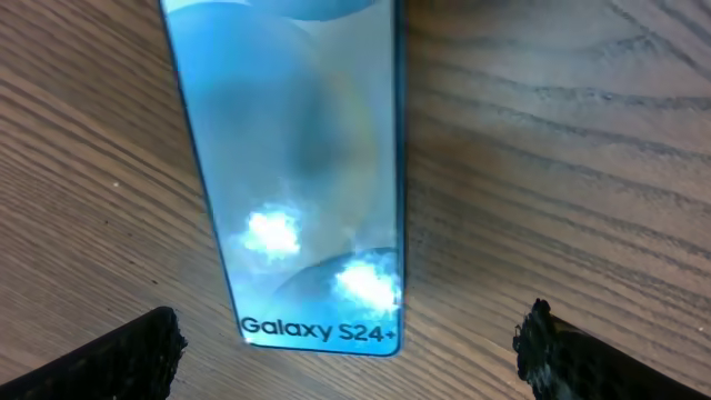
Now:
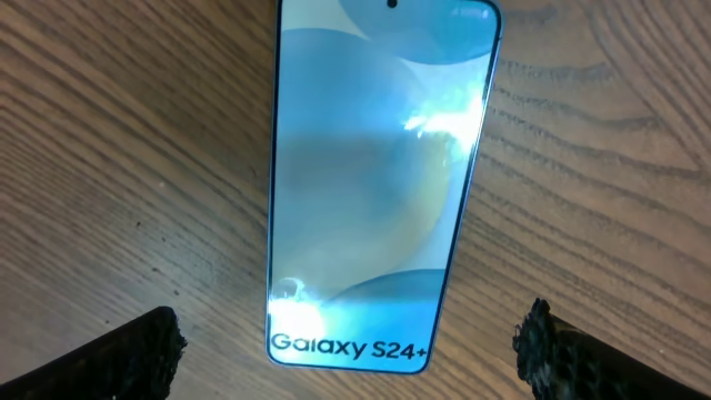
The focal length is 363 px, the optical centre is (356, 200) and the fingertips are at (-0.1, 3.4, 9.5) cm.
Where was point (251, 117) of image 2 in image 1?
[171, 107]
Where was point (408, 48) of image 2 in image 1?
[293, 5]
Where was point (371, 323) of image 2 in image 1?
[333, 306]
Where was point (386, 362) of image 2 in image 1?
[356, 345]
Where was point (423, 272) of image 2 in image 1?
[377, 251]
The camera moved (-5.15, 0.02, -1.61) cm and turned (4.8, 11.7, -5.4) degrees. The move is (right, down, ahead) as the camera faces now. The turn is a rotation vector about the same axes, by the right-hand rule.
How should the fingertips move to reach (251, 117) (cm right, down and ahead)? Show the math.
Match in image 1: (171, 107)
Lens distortion: small
Without the rotation = (171, 107) rotated by (-4.8, -11.7, 5.4) degrees = (81, 106)
Shift in x = 81 − 251 = -170 px
Pixels from centre = 81 − 356 = -275 px
Depth = (focal length × move right − pixels from centre × move ahead) ÷ shift = (363 × (-5.15) − (-275) × (-1.61)) ÷ (-170) = (-1869.45 − 442.75) ÷ (-170) = -2312.2 ÷ (-170) = 13.6 cm
Right of the camera = (x − centre x) × depth ÷ focal length = (251 − 356) × 13.6 ÷ 363 = -3.9 cm
Down from the camera = (y − centre y) × depth ÷ focal length = (117 − 200) × 13.6 ÷ 363 = -3.1 cm
Offset = (right, down, depth) − fingertips = (-3.9, -3.1, 13.6) − (-0.1, 3.4, 9.5) = (-3.8, -6.5, 4.1) cm
Between the fingers? no
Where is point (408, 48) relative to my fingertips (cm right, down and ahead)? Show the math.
Match in image 1: (293, 5)
Lens distortion: small
Without the rotation = (293, 5) rotated by (-4.8, -11.7, 5.4) degrees = (235, 25)
Shift in x = 235 − 408 = -173 px
Pixels from centre = 235 − 356 = -121 px
Depth = (focal length × move right − pixels from centre × move ahead) ÷ shift = (363 × (-5.15) − (-121) × (-1.61)) ÷ (-173) = (-1869.45 − 194.81) ÷ (-173) = -2064.26 ÷ (-173) = 11.9 cm
Right of the camera = (x − centre x) × depth ÷ focal length = (408 − 356) × 11.9 ÷ 363 = 1.7 cm
Down from the camera = (y − centre y) × depth ÷ focal length = (48 − 200) × 11.9 ÷ 363 = -5.0 cm
Offset = (right, down, depth) − fingertips = (1.7, -5.0, 11.9) − (-0.1, 3.4, 9.5) = (1.8, -8.4, 2.4) cm
Between the fingers? no
